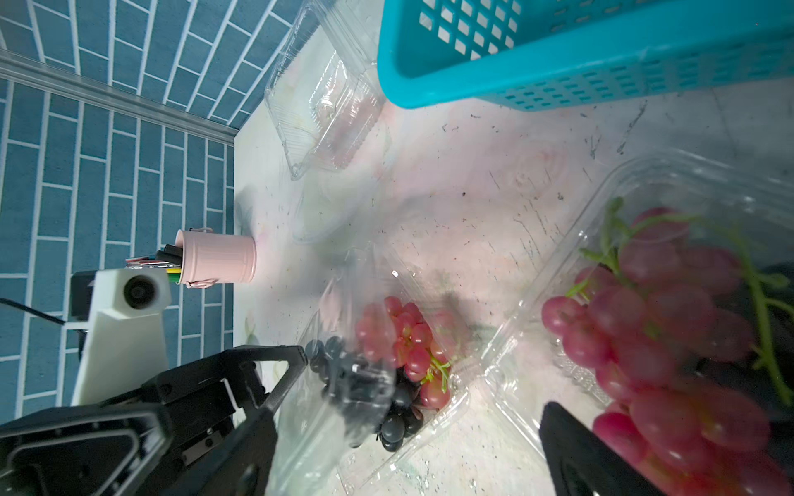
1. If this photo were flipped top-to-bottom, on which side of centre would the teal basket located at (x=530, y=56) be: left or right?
right
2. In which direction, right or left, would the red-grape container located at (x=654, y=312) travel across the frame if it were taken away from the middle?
right
